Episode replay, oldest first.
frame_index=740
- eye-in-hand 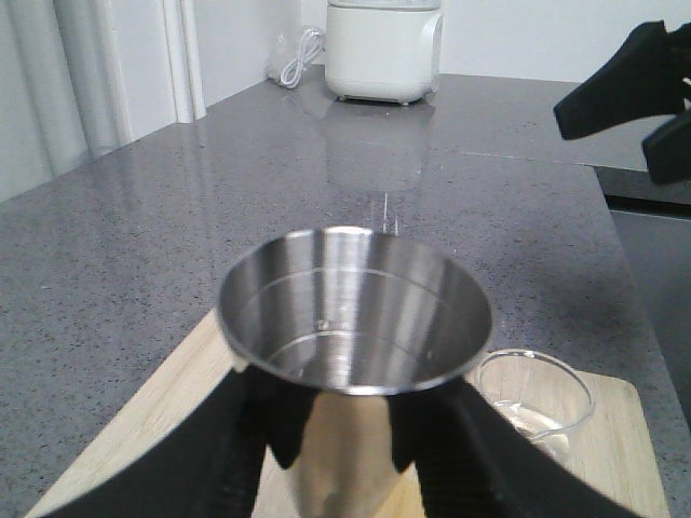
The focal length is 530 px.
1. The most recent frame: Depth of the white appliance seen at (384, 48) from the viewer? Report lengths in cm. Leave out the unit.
95.0
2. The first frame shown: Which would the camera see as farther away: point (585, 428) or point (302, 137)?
point (302, 137)
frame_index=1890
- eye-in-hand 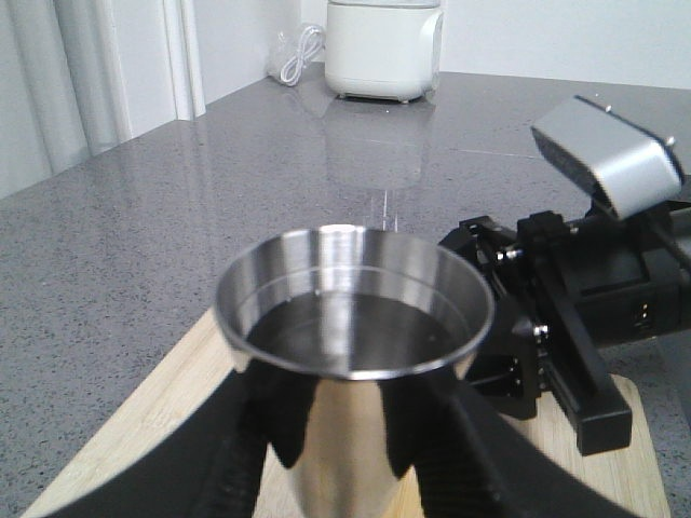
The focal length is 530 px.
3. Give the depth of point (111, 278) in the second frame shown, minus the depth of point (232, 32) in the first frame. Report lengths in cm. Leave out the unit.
-56.1
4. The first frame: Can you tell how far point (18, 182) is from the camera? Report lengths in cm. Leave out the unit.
58.7
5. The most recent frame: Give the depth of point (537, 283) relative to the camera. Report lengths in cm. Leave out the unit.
24.2
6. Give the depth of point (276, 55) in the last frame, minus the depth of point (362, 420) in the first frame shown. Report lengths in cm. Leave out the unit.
105.2
